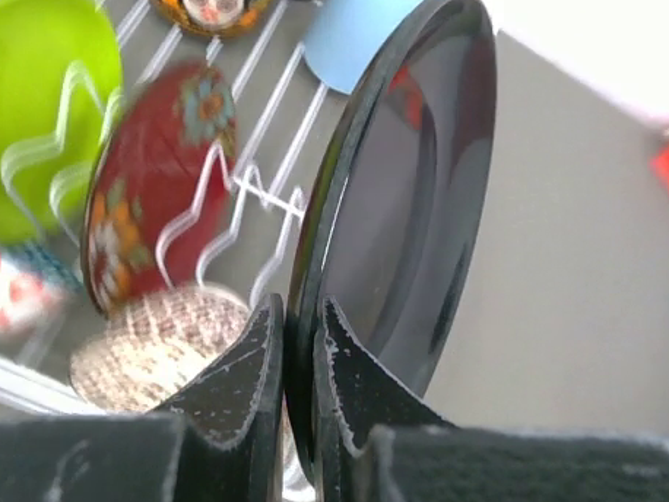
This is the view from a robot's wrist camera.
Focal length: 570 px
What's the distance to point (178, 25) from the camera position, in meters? 0.43 m
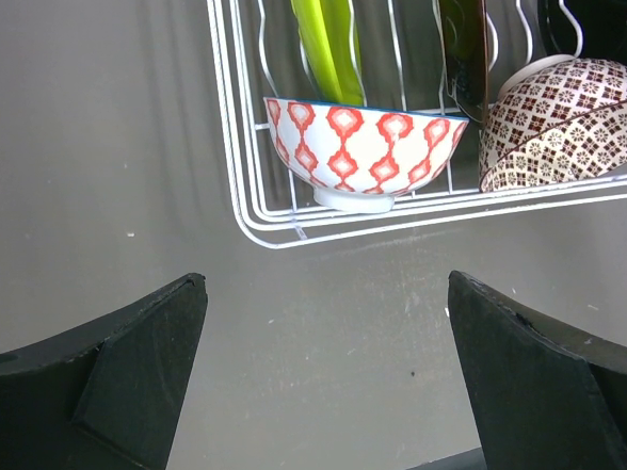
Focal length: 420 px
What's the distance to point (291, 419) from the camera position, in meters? 0.32 m
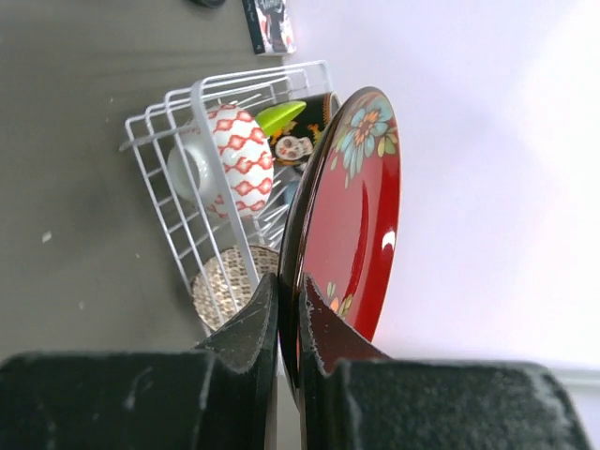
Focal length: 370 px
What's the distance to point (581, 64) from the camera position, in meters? 0.59 m
